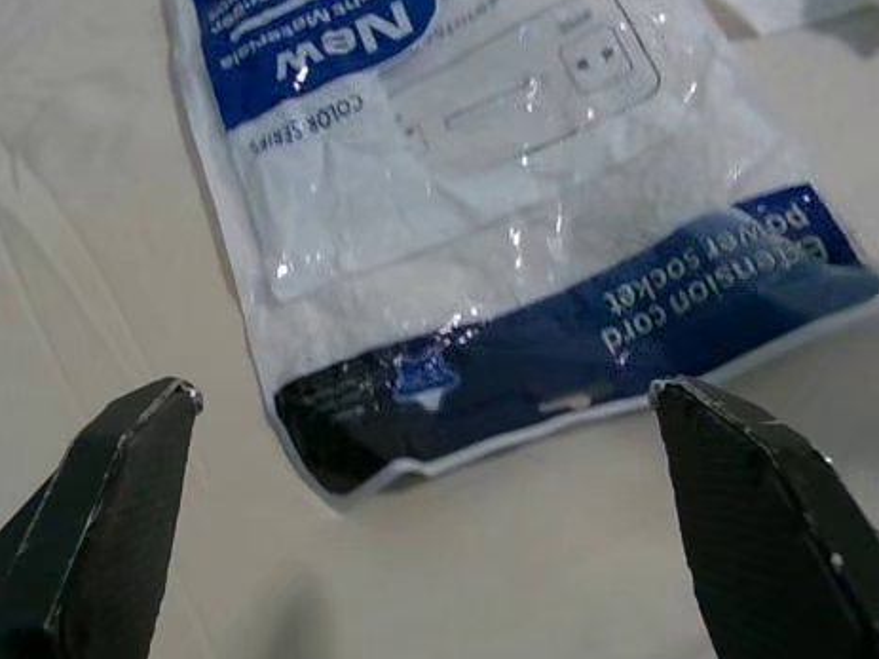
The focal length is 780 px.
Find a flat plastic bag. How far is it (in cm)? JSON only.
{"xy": [494, 194], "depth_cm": 25.5}
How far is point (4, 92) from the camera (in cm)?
32.5
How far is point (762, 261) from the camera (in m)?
0.22
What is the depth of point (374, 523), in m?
0.23
